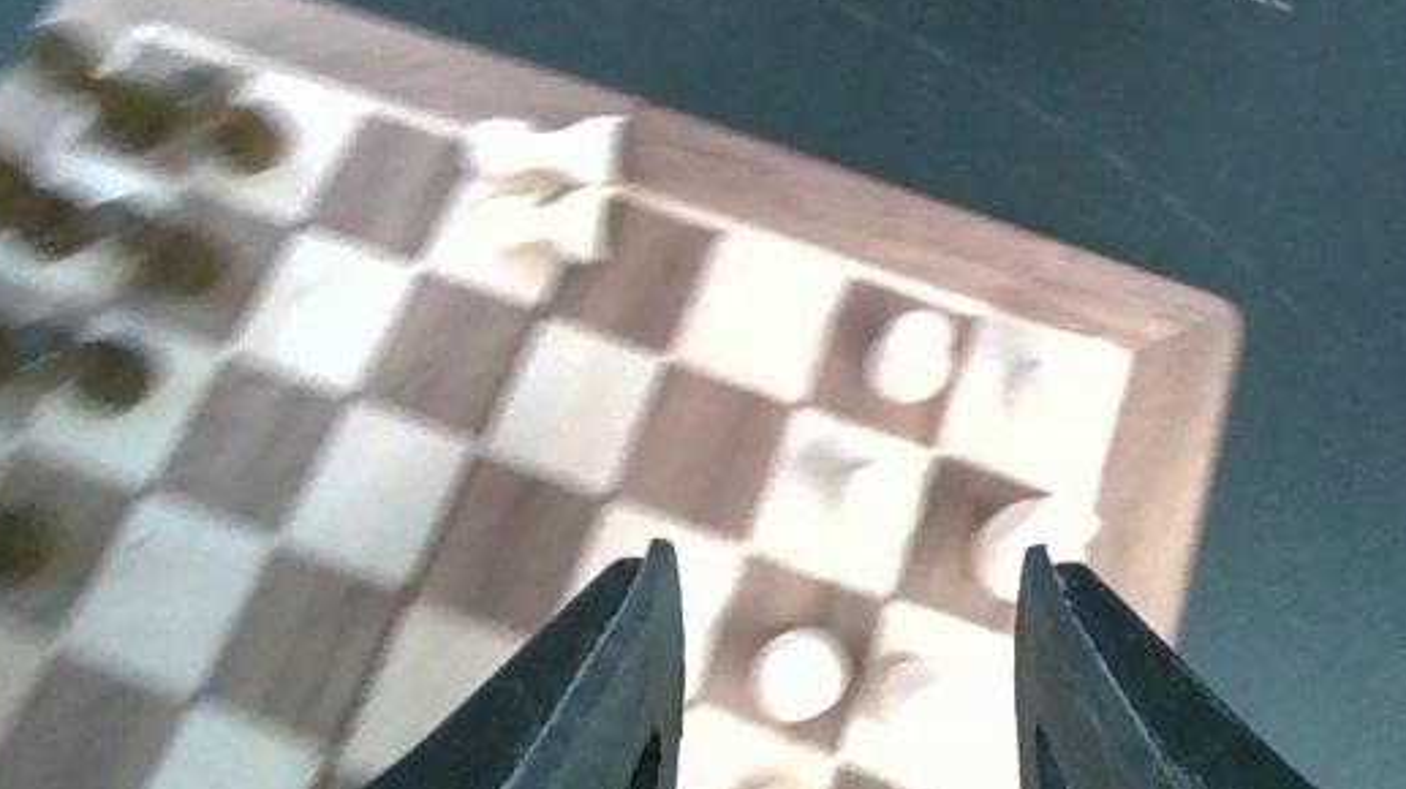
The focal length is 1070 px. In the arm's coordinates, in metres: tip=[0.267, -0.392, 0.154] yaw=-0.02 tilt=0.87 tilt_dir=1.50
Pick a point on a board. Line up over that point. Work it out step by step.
Board: pixel (401, 431)
Going straight down, the gripper lands at: (820, 672)
Error right in the picture ≈ -0.087 m
Error up in the picture ≈ 0.044 m
Picture right, in the arm's axes = (cos(yaw), sin(yaw)) = (cos(-0.02), sin(-0.02)) = (1.000, -0.020)
Picture up, in the arm's axes = (-sin(yaw), cos(yaw)) = (0.020, 1.000)
Move = error right × picture right + error up × picture up = -0.087 × (1.000, -0.020) + 0.044 × (0.020, 1.000) = (-0.086, 0.046) m
New position = tip + move = (0.267, -0.392) + (-0.086, 0.046) = (0.181, -0.346) m
Distance to move = √((-0.086)² + 0.046²) = 0.098 m
Lined up before the move (within 0.02 m)? 0.098 ≥ 0.02, so no
